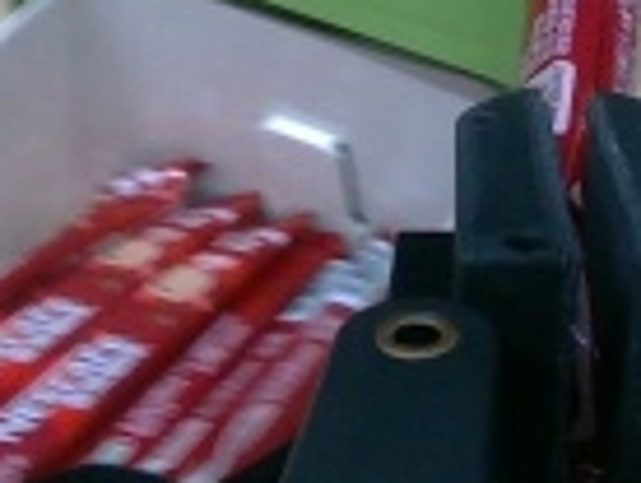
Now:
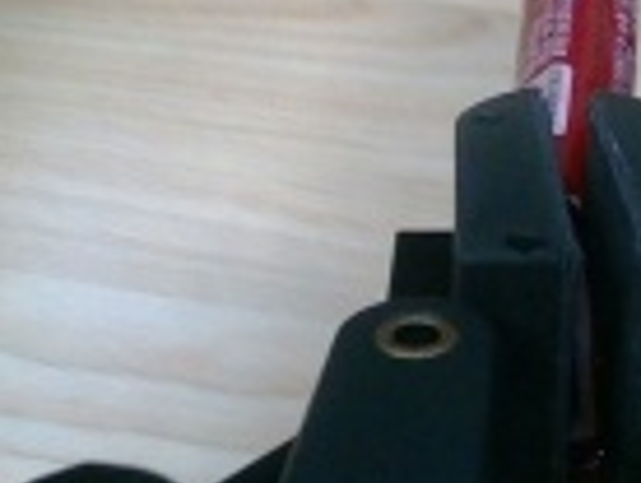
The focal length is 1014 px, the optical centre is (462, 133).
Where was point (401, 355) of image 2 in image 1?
on the gripper
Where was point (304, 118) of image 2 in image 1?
out of view
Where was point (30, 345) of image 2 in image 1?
out of view
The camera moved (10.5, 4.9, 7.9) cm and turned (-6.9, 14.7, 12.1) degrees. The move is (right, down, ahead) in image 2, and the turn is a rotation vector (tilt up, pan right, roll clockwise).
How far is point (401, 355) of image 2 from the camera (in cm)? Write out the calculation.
In image 1: it moves with the camera, so can't triangulate
Depth by eye: about 7.0 cm
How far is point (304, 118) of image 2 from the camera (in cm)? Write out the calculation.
In image 1: out of view, so can't triangulate
Depth by eye: about 25.2 cm
